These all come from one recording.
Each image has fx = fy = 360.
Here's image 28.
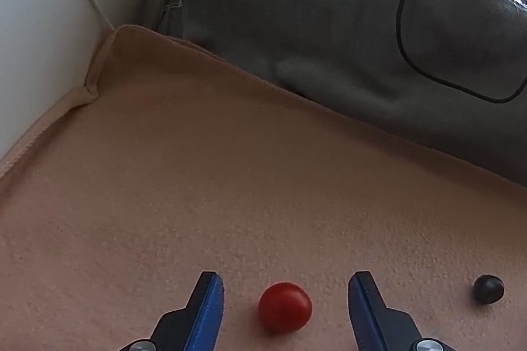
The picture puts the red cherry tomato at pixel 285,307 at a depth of sixteen centimetres.
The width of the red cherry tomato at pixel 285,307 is three centimetres.
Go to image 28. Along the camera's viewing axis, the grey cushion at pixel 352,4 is twenty-seven centimetres out.
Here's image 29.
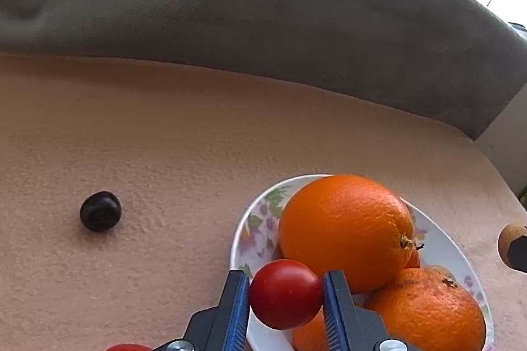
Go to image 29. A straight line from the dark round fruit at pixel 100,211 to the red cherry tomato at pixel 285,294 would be twelve centimetres long.
